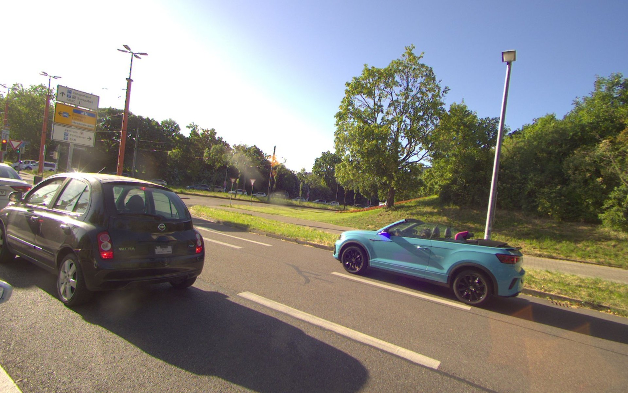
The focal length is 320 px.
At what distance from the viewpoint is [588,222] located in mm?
16379

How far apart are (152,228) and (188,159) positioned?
245ft

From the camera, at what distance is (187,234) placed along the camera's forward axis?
4.53 m

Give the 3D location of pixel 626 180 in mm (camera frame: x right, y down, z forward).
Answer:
(14521, -1128, 15076)

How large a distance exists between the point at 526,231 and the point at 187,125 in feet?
242

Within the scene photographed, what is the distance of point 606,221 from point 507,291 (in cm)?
1370

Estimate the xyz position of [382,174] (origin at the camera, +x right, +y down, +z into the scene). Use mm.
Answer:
(4688, -2091, 22670)

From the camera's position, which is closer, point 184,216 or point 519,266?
point 184,216

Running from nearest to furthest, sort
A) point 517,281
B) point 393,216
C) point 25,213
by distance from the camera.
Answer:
1. point 25,213
2. point 517,281
3. point 393,216

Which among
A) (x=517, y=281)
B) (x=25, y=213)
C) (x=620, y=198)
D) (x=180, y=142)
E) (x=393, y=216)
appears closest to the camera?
(x=25, y=213)

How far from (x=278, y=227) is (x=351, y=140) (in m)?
9.01

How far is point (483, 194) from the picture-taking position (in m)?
20.1

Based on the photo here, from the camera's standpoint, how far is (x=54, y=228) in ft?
12.9

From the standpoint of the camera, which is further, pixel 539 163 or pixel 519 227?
pixel 539 163

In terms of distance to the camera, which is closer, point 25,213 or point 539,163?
point 25,213

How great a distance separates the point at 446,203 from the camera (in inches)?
886

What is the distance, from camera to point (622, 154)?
54.8ft

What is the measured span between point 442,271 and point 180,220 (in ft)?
16.6

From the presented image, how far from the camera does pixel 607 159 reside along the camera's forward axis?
54.6 feet

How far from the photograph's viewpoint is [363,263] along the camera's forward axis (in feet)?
24.9

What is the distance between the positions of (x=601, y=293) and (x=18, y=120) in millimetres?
91296

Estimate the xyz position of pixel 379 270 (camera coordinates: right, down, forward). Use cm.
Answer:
(146, 143, 739)

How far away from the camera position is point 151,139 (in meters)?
63.6
